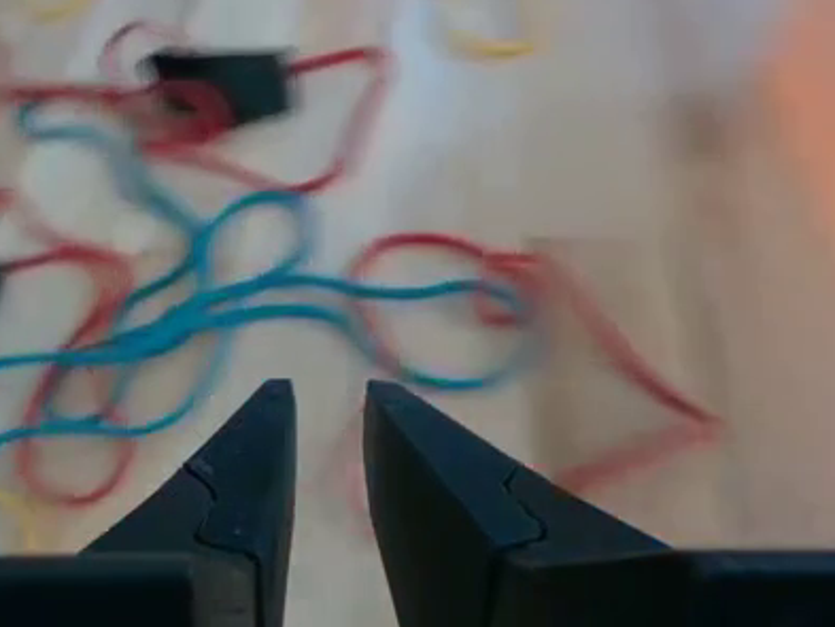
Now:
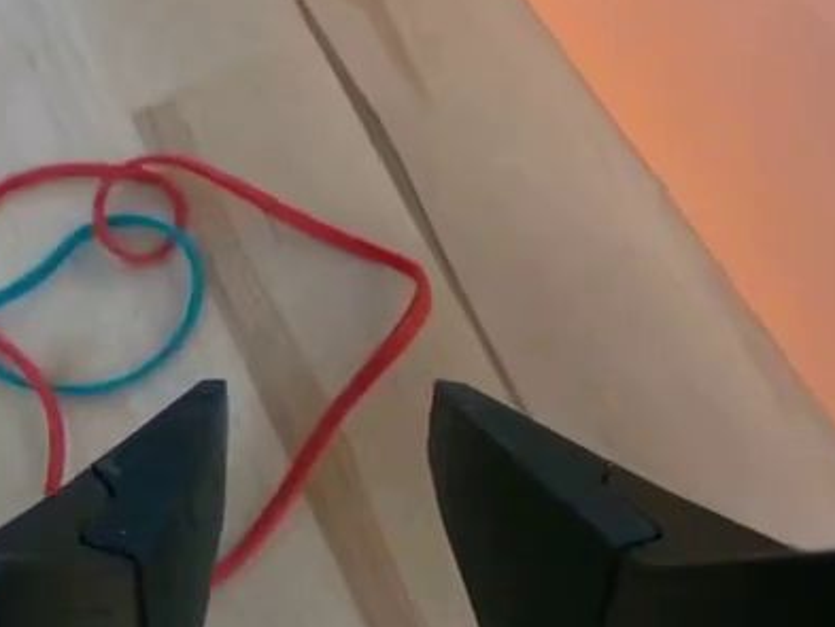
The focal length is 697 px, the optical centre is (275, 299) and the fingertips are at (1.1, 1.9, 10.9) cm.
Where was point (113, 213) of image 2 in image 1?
[487, 284]
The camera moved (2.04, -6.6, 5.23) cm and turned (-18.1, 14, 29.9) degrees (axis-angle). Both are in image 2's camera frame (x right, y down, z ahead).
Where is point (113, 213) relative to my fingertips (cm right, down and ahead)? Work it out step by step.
Same point in image 1: (487, 284)
Lens distortion: small
With the camera's turn undone = (487, 284) rotated by (18.1, -14, -29.9) degrees = (231, 2)
Shift in y = 2 − 213 = -211 px
Pixels from centre = 2 − 299 = -297 px
Depth = (focal length × move down − pixels from centre × move ahead) ÷ shift = (697 × (-6.6) − (-297) × 5.23) ÷ (-211) = (-4600.2 − (-1553.31)) ÷ (-211) = -3046.89 ÷ (-211) = 14.4 cm
Right of the camera = (x − centre x) × depth ÷ focal length = (113 − 275) × 14.4 ÷ 697 = -3.3 cm
Down from the camera = (y − centre y) × depth ÷ focal length = (213 − 299) × 14.4 ÷ 697 = -1.8 cm
From the fingertips = (right, down, depth) − fingertips = (-3.3, -1.8, 14.4) − (1.1, 1.9, 10.9) = (-4.4, -3.7, 3.5) cm
Would the fingertips close on that exact spot? no
